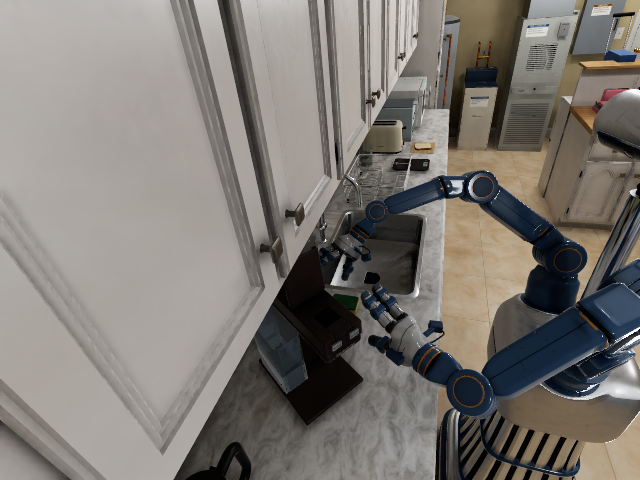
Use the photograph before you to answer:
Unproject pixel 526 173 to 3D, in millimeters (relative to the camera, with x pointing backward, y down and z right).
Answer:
(-3970, -754, 2342)

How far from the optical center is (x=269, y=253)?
567mm

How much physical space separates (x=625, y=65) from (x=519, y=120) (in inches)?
64.07

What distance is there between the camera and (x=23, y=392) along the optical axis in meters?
0.229

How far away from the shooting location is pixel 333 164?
872 millimetres

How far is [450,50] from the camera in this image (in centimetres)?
406.7

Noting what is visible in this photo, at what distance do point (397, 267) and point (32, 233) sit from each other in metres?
1.606

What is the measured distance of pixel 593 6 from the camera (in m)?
3.807

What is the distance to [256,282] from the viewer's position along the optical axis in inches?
21.49

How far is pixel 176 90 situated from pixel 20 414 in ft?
0.969

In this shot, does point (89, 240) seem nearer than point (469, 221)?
Yes

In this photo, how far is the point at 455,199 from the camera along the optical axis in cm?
365.3

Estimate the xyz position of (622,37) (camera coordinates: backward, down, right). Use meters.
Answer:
(-3.956, -2.288, 3.418)

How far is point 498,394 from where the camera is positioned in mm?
531

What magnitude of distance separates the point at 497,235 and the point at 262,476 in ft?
9.418

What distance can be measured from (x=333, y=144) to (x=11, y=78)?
0.691 meters

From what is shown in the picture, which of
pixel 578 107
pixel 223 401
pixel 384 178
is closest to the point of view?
pixel 223 401

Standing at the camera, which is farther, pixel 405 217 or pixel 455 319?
pixel 455 319

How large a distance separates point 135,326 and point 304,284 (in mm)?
610

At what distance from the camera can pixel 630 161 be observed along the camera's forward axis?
8.503 ft

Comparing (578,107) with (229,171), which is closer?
(229,171)

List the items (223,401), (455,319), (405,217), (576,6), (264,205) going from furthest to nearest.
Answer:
(576,6) → (455,319) → (405,217) → (223,401) → (264,205)

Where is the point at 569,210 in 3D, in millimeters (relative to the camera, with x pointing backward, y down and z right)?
(-2912, -245, 2075)
